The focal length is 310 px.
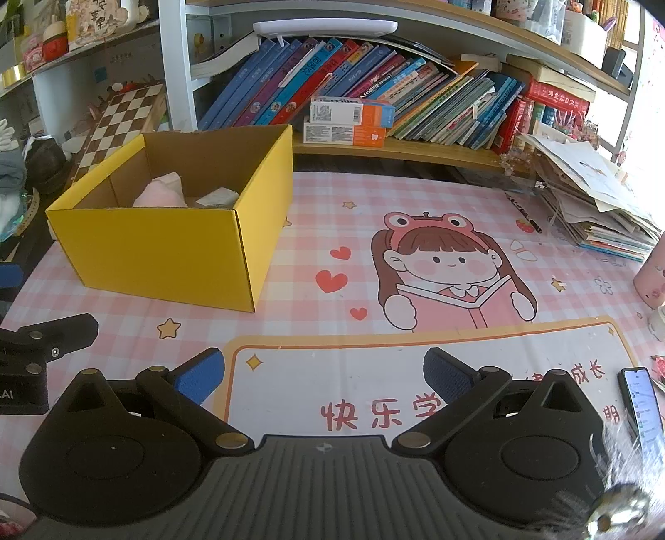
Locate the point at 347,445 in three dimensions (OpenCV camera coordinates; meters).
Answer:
(0.005, 0.032, 0.052)

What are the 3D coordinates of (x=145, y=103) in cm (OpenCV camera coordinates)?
(-32.4, -31.9, 43.5)

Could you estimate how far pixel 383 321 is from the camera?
0.977 ft

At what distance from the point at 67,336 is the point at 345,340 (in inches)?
8.85

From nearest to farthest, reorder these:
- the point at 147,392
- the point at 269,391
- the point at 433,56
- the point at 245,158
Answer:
the point at 147,392
the point at 269,391
the point at 245,158
the point at 433,56

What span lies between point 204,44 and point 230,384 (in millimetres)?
672

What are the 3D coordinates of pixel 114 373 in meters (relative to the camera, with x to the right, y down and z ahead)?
(-0.197, 0.091, 0.237)

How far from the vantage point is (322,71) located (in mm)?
468

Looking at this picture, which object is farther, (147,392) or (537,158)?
(537,158)

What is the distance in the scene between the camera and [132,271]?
0.900 ft

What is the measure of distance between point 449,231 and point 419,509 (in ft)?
1.381

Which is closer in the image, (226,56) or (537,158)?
(226,56)

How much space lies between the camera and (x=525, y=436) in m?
0.048

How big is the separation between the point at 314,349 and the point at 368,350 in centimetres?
4.8

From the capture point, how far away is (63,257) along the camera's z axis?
13.63 inches

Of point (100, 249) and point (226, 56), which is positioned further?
point (226, 56)

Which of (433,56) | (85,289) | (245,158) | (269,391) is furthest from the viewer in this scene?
(433,56)

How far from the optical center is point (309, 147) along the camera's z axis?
50.8 centimetres

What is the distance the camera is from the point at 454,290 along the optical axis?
12.99 inches

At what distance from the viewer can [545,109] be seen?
0.518 metres

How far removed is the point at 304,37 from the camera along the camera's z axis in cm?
42.8

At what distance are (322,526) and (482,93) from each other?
0.674 m

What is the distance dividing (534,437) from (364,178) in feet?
1.653
